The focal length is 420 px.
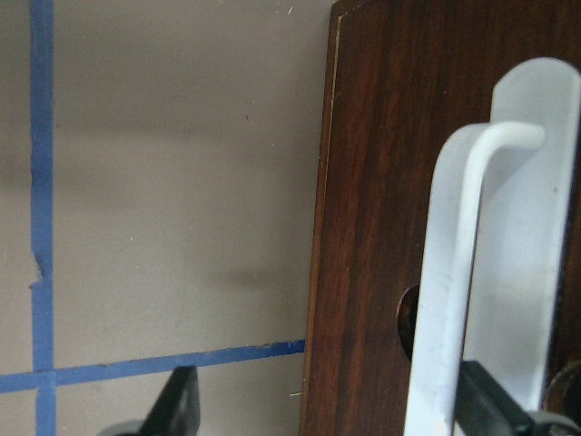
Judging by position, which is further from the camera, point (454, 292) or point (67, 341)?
point (67, 341)

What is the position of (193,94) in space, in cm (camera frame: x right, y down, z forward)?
(-5.9, -7.0, 24.2)

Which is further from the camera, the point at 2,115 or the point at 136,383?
the point at 136,383

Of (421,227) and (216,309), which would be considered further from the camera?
(216,309)

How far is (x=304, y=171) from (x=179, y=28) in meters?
0.113

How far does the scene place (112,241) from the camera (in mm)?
234

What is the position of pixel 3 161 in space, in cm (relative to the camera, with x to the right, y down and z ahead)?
(-14.5, -2.7, 20.7)

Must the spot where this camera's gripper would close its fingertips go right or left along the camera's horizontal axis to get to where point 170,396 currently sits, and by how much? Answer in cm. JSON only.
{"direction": "left", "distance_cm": 4.7}

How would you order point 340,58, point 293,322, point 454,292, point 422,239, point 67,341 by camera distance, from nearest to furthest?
1. point 454,292
2. point 422,239
3. point 67,341
4. point 340,58
5. point 293,322

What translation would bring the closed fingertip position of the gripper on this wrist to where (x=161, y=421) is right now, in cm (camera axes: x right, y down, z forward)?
(-4.6, -0.6, -5.0)

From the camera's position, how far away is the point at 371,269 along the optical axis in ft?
0.737

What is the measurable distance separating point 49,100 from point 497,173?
21.0 centimetres

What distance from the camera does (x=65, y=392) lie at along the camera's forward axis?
0.768 ft

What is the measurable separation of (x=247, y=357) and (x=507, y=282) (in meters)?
0.191

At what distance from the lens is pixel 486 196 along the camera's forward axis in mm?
142

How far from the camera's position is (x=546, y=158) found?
0.124 metres

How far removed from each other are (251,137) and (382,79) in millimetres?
87

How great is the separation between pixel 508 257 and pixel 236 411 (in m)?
0.218

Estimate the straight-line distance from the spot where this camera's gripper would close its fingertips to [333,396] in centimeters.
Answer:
11.2

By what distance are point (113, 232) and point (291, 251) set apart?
0.366 feet

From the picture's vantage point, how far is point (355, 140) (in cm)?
24.1

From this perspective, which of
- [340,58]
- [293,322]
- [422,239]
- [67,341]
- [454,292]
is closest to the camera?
[454,292]

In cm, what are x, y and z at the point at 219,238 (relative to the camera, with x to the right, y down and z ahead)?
(-4.7, 1.4, 26.1)

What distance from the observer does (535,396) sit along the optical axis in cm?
12.6

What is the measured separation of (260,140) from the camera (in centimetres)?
26.4

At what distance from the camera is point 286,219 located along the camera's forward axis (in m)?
0.279

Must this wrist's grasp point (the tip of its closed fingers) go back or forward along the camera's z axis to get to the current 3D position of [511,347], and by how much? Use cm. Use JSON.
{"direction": "back", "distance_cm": 2.8}
